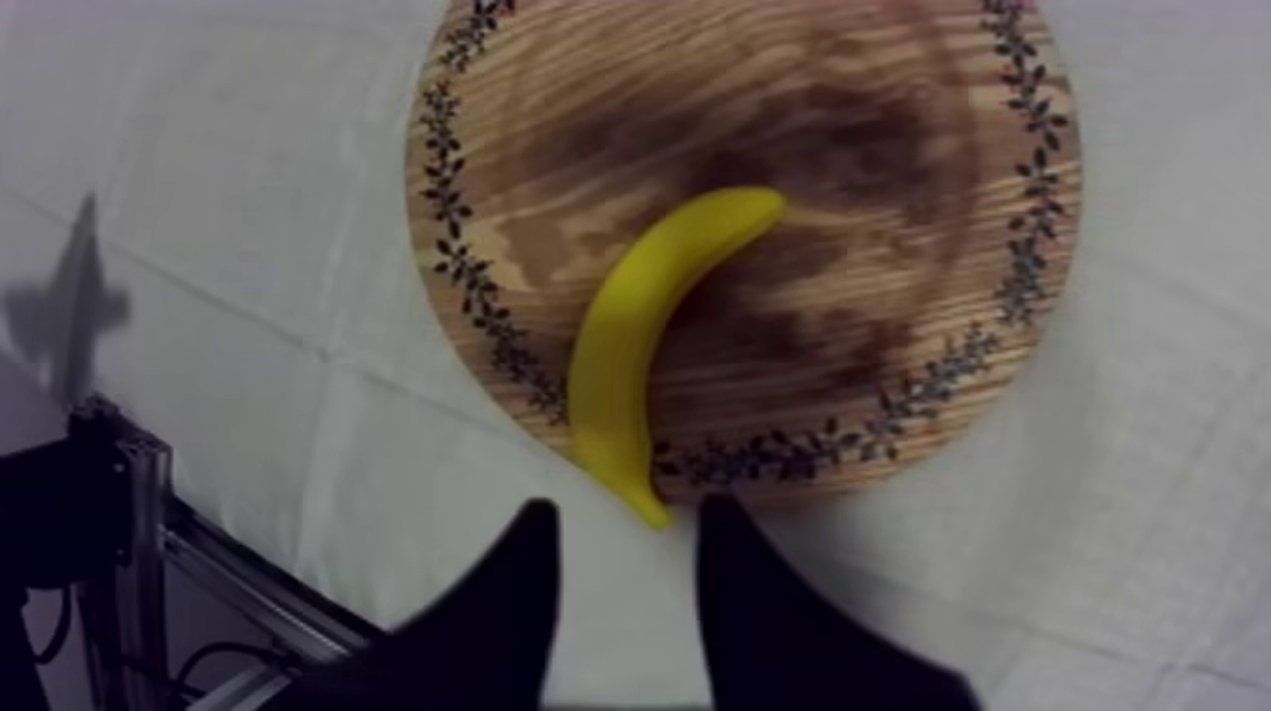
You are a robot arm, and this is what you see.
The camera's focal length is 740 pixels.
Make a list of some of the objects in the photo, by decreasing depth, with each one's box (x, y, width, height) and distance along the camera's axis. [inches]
1. metal frame: [72, 397, 310, 314], 15.9 in
2. yellow banana: [567, 187, 218, 341], 11.5 in
3. white tablecloth: [0, 0, 1271, 711], 11.5 in
4. round wooden board: [407, 0, 673, 501], 11.4 in

